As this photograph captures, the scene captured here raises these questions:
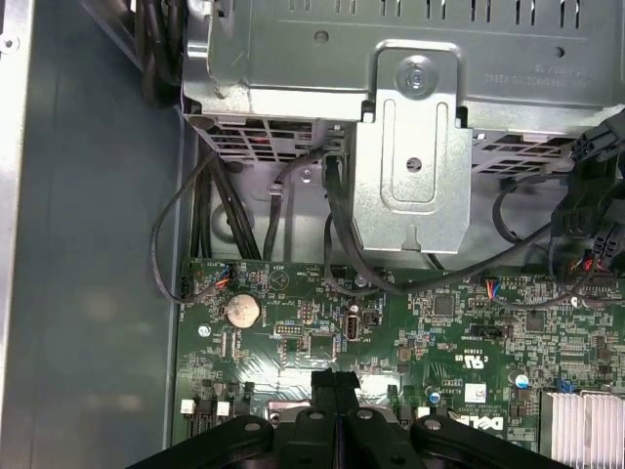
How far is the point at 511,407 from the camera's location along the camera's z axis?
239mm

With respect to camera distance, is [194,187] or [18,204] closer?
[18,204]

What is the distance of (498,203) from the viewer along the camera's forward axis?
23.4cm

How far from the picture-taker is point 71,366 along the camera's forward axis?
5.31 inches

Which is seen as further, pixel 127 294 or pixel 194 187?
pixel 194 187

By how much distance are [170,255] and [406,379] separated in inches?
6.41

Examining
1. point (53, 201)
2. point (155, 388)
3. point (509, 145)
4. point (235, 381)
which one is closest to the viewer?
point (53, 201)

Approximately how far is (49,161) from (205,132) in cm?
8.3

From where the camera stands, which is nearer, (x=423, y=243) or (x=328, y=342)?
(x=423, y=243)

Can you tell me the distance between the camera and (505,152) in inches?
7.79

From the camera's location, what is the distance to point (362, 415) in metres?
0.113

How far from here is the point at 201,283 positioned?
0.241 metres

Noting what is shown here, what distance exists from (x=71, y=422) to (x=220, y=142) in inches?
5.54

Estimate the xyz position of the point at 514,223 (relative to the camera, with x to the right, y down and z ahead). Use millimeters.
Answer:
(136, -11, 258)

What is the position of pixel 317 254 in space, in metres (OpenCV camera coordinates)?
(0.004, 0.010, 0.254)

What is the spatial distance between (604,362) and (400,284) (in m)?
0.141

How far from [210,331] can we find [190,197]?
88 millimetres

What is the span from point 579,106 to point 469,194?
6.3 cm

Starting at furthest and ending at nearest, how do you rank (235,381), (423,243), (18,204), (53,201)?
(235,381)
(423,243)
(53,201)
(18,204)

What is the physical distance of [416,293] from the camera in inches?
9.50

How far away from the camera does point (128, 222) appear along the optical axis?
0.173 meters

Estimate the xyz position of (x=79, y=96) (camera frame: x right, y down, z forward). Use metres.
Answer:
(-0.080, -0.049, 0.131)

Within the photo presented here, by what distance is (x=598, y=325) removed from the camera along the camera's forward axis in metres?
0.242
